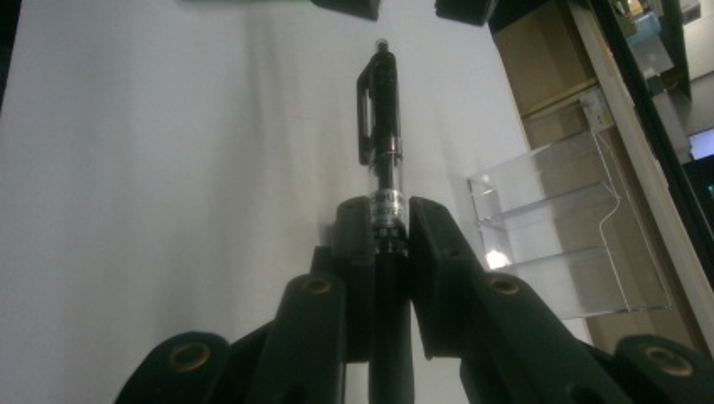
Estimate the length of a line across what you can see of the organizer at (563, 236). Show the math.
Actual size: about 12.2 cm
Edges: (527, 155), (591, 314)
Apparent size = sqrt((591 - 527)^2 + (314 - 155)^2) = 171 px
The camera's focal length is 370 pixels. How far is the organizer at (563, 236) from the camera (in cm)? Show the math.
Depth = focal length * actual size / apparent size = 370 * 12.2 / 171 = 26.4 cm
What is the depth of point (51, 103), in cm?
11.7
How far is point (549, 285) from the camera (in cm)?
25.8
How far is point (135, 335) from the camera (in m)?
0.114
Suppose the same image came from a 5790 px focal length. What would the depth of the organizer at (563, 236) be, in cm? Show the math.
Depth = focal length * actual size / apparent size = 5790 * 12.2 / 171 = 413.1 cm
